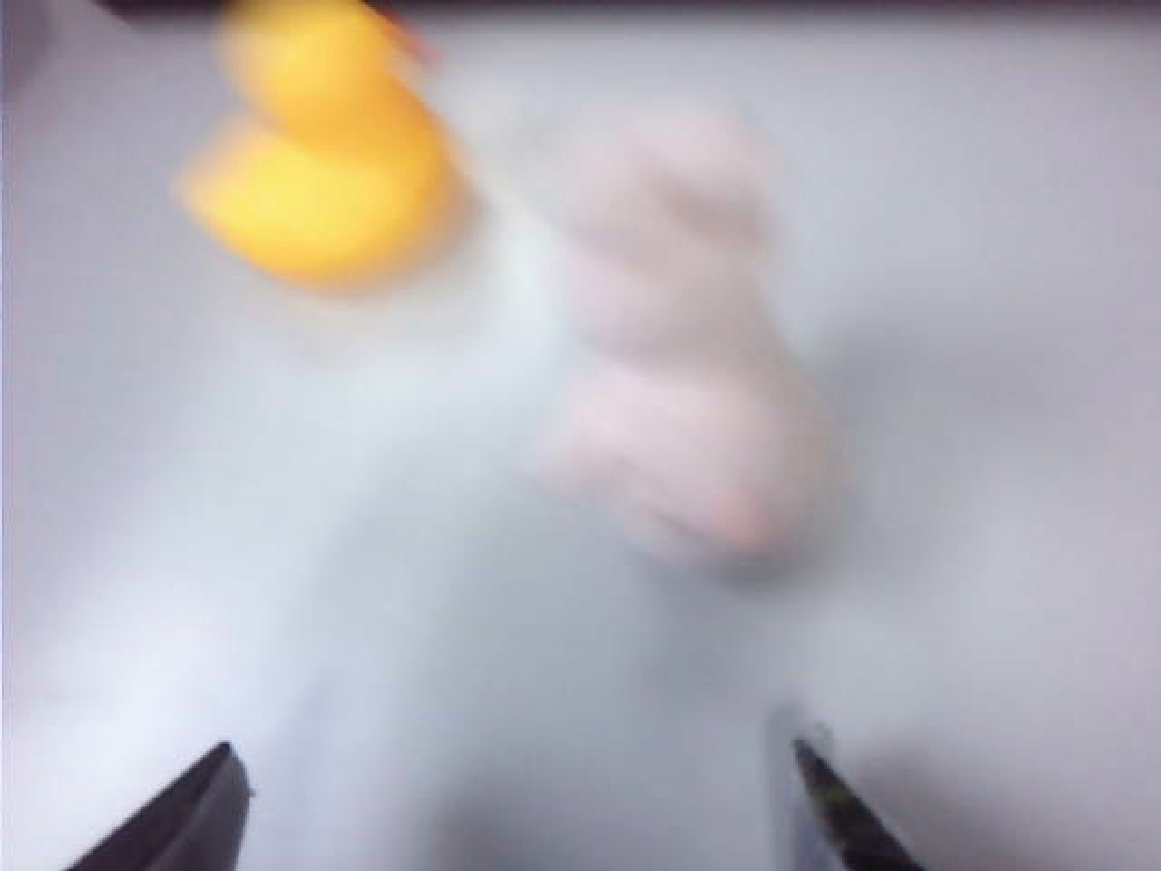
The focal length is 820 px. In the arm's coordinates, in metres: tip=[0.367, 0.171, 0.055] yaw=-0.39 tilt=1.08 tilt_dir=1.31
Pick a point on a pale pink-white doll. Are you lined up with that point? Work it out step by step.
Pale pink-white doll: at (681, 389)
Where the gripper would land if it went straight down: (567, 781)
Gap right in the picture ~ 0.022 m
Gap up in the picture ~ 0.041 m
Picture right, in the arm's axes = (cos(yaw), sin(yaw)) = (cos(-0.39), sin(-0.39)) = (0.925, -0.380)
Picture up, in the arm's axes = (-sin(yaw), cos(yaw)) = (0.380, 0.925)
Move = gap right * picture right + gap up * picture up = 0.022 * (0.925, -0.380) + 0.041 * (0.380, 0.925) = (0.036, 0.030) m
New position = tip + move = (0.367, 0.171) + (0.036, 0.030) = (0.403, 0.201) m
Distance to move = sqrt(0.036**2 + 0.030**2) = 0.047 m
Lined up (within 0.02 m)? 0.047 >= 0.02, so no
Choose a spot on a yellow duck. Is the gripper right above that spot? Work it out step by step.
Yellow duck: at (318, 173)
Where the gripper would land if it went straight down: (567, 781)
Gap right in the picture ~ -0.045 m
Gap up in the picture ~ 0.102 m
Picture right, in the arm's axes = (cos(yaw), sin(yaw)) = (cos(-0.39), sin(-0.39)) = (0.925, -0.380)
Picture up, in the arm's axes = (-sin(yaw), cos(yaw)) = (0.380, 0.925)
Move = gap right * picture right + gap up * picture up = -0.045 * (0.925, -0.380) + 0.102 * (0.380, 0.925) = (-0.003, 0.111) m
New position = tip + move = (0.367, 0.171) + (-0.003, 0.111) = (0.364, 0.282) m
Distance to move = sqrt((-0.003)**2 + 0.111**2) = 0.111 m
Lined up (within 0.02 m)? 0.111 >= 0.02, so no
